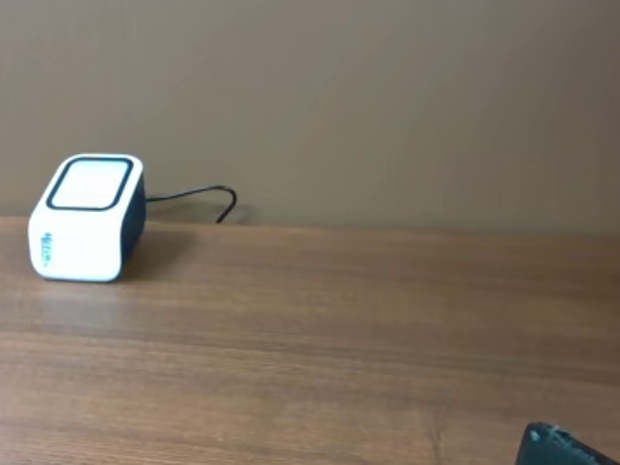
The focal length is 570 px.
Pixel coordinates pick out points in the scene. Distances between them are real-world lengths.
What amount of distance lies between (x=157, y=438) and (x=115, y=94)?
38.8cm

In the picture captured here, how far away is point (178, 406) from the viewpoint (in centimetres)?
36.0

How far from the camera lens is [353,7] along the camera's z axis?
542mm

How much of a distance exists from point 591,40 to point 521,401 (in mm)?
351

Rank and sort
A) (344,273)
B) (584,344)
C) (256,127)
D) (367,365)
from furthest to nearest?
1. (256,127)
2. (344,273)
3. (584,344)
4. (367,365)

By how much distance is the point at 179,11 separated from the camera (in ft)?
1.80

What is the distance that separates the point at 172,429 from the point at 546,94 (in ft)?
1.52

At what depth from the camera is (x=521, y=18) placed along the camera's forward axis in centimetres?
54.3

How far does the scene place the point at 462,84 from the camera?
0.57m

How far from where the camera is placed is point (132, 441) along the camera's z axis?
331mm

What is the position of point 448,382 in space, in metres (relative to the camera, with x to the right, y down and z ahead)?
(0.094, 0.103, 0.398)

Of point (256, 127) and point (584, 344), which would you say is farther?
point (256, 127)

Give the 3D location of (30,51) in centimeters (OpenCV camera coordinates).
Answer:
(-29.6, -19.3, 56.7)

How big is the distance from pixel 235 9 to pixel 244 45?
0.04 meters

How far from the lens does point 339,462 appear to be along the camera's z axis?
1.077 ft

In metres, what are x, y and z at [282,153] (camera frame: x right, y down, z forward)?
(-0.032, -0.084, 0.606)

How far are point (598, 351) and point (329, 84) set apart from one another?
334mm

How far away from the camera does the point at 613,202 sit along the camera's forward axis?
24.20 inches

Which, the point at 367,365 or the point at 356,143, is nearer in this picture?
the point at 367,365

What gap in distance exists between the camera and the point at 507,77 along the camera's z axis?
565 millimetres

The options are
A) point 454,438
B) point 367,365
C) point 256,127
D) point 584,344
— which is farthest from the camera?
point 256,127

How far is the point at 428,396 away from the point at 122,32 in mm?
448

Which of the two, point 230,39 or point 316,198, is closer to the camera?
point 230,39
